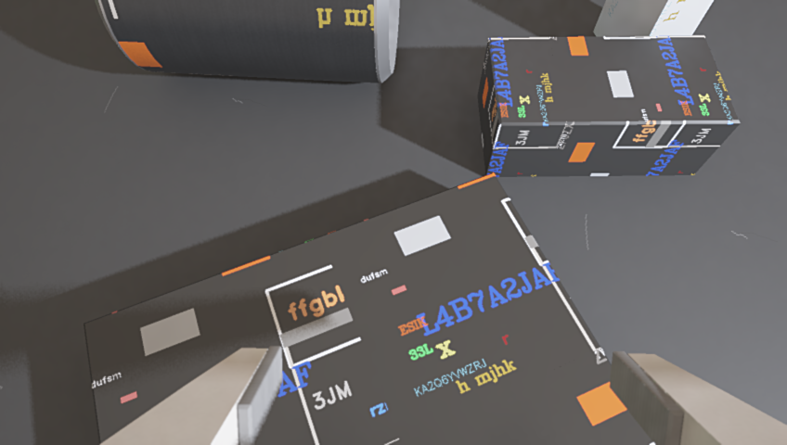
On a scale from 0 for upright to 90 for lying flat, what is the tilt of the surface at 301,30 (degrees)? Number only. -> 13
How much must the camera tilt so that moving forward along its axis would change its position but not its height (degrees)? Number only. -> 62
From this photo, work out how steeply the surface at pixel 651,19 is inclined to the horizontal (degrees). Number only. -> 89
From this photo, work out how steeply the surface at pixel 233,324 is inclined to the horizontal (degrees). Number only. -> 0
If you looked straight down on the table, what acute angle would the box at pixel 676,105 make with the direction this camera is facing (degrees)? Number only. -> 89
